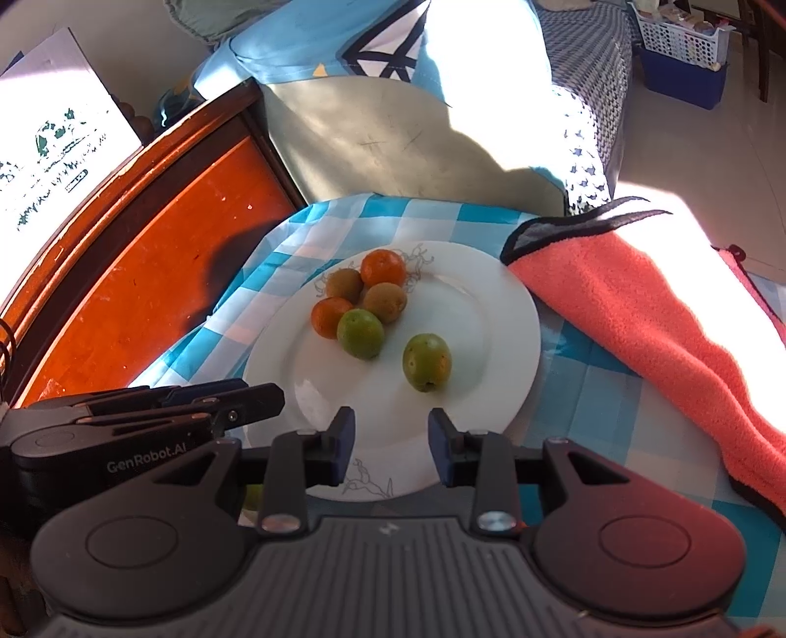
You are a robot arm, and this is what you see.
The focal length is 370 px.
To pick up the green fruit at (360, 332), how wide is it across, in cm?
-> 3.1 centimeters
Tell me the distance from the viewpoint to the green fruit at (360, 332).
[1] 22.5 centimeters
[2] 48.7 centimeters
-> 1
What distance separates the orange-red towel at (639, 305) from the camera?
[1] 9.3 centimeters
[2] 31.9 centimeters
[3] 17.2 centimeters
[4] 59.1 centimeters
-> 3
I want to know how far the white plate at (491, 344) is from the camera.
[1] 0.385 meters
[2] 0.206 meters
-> 2
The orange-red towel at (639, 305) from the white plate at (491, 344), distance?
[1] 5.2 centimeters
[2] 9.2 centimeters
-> 2
